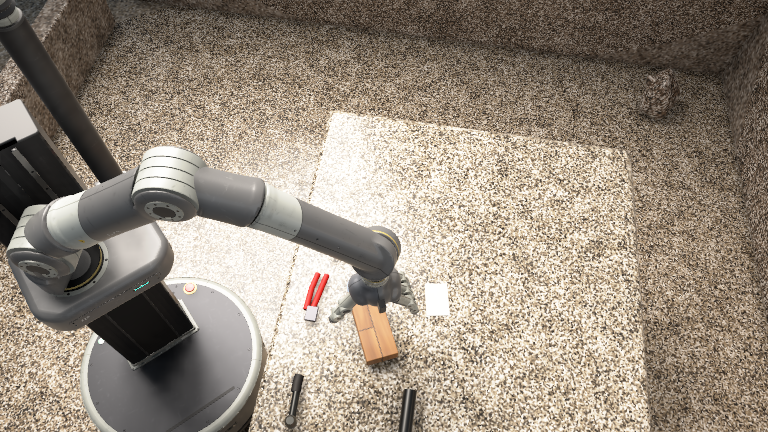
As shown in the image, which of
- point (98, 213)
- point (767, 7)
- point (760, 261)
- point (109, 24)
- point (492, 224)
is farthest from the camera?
point (109, 24)

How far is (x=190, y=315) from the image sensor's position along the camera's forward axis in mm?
2046

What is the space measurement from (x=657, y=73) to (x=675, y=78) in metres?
0.254

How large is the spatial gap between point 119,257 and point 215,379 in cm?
82.5

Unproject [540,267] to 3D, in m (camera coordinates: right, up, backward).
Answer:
(0.427, -0.140, -1.608)

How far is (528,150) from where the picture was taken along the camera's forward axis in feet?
5.927

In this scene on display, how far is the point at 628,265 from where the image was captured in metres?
1.618

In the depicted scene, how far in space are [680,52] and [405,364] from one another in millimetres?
2397

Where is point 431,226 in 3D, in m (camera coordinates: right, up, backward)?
(0.134, -0.030, -1.663)

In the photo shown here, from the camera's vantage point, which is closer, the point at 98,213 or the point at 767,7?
the point at 98,213

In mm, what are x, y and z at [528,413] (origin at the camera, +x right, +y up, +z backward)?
(346, -473, -1412)

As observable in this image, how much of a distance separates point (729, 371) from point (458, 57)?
6.186ft

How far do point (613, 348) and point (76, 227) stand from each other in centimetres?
125.3

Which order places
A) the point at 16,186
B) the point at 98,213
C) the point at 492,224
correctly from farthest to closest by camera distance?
1. the point at 492,224
2. the point at 16,186
3. the point at 98,213

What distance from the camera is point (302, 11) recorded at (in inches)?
122.36

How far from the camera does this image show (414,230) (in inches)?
65.17

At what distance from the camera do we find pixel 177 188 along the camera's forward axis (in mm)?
892

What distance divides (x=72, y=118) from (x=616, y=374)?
1.343m

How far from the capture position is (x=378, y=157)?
1778 millimetres

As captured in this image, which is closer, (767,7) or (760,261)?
(760,261)

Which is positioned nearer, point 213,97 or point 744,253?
point 744,253

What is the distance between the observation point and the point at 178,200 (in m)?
0.897

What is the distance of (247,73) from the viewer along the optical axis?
2976 mm
